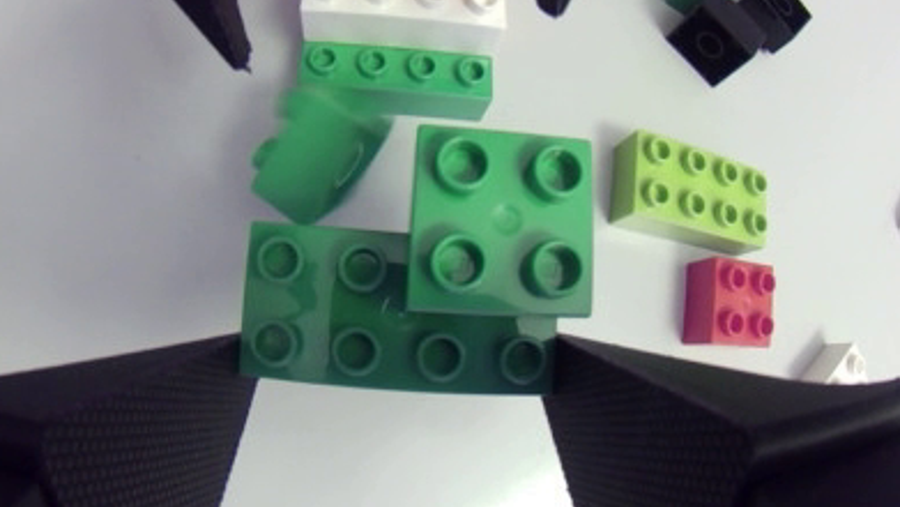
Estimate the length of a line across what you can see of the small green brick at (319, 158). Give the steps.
True size ≈ 2.4 cm
Edges: (276, 133), (358, 180)
Apparent size = sqrt((358 - 276)^2 + (180 - 133)^2) = 95 px
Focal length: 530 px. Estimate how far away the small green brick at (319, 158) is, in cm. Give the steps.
Depth = focal length * true size / apparent size = 530 * 2.4 / 95 = 13.4 cm
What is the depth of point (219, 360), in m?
0.097
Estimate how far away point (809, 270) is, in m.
0.186
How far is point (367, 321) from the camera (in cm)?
11.0
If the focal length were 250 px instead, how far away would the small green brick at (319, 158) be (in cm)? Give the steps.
Depth = focal length * true size / apparent size = 250 * 2.4 / 95 = 6.3 cm
